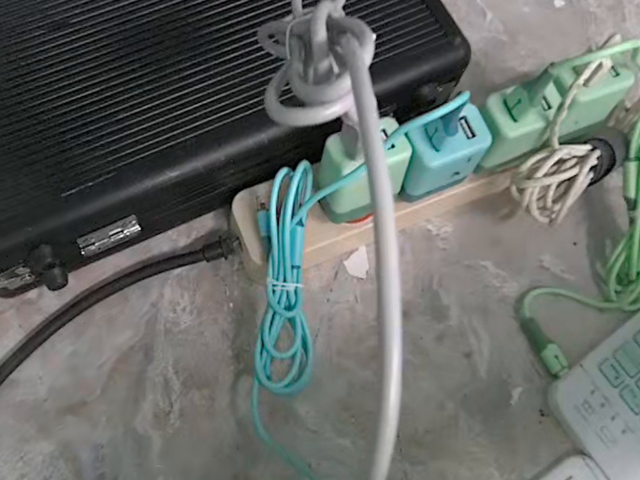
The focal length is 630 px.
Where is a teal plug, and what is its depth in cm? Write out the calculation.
Position in the image: (454, 141)
Edge pixels: (407, 170), (489, 130)
Span in pixels = √((489 − 407)² + (170 − 130)²) = 91 px
True span ≈ 4.5 cm
Depth = focal length × true span ÷ span in pixels = 630 × 4.5 ÷ 91 = 31.2 cm
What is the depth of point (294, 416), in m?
0.343
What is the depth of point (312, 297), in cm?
36.7
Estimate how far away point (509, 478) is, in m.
0.339
